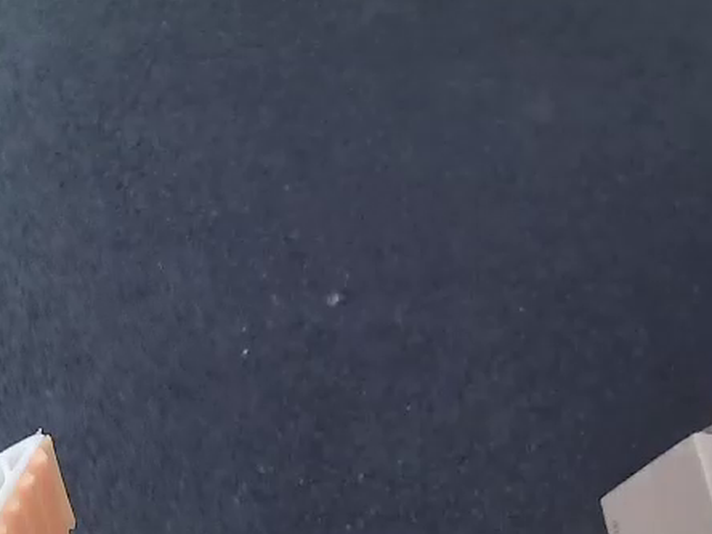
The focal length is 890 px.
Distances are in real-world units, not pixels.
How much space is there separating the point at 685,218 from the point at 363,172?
0.424 feet

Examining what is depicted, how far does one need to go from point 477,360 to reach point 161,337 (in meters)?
0.111

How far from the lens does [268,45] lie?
36.3 centimetres

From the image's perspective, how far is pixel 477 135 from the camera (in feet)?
1.135

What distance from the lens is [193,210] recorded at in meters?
0.327

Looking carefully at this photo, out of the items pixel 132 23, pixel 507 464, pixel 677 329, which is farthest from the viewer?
pixel 132 23

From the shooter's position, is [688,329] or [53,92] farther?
[53,92]

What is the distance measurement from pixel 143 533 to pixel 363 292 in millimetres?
115

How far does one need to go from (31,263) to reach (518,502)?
198mm

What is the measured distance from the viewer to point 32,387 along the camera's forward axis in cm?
29.4

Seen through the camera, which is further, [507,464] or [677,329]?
[677,329]

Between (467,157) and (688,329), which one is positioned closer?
(688,329)

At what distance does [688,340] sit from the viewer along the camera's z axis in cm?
31.0

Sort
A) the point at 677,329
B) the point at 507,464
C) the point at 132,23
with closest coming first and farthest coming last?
1. the point at 507,464
2. the point at 677,329
3. the point at 132,23

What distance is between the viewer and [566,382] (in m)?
0.302

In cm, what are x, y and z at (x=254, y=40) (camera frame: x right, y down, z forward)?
(-4.4, -9.7, 36.4)

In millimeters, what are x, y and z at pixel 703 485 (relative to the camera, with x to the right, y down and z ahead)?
(83, 52, 194)

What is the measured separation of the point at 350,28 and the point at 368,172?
7.5 centimetres

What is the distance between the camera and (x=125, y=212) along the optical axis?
32.5cm

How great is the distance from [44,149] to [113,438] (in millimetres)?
126

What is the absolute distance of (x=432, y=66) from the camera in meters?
0.361

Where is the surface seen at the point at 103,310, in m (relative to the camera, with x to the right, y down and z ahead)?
(-0.091, 0.015, 0.308)

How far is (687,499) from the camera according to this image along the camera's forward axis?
0.204 meters
